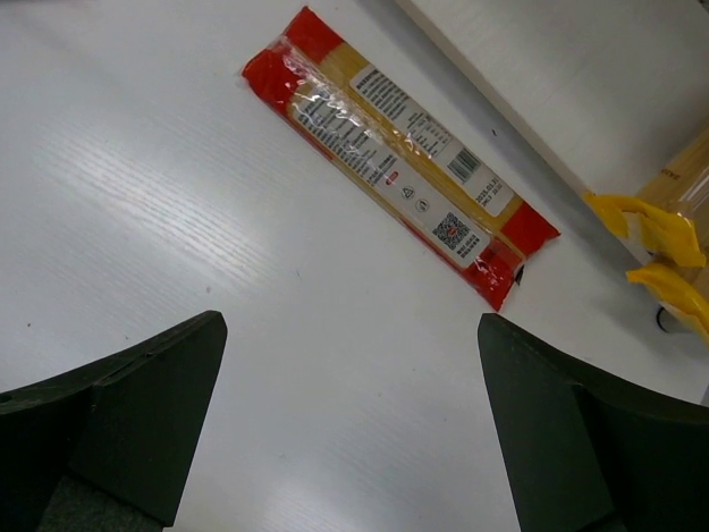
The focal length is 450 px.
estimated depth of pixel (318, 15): 39.5 cm
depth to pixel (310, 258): 36.7 cm
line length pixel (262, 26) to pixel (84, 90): 15.6 cm
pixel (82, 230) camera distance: 35.0 cm
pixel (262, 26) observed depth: 38.7 cm
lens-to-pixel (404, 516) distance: 35.0 cm
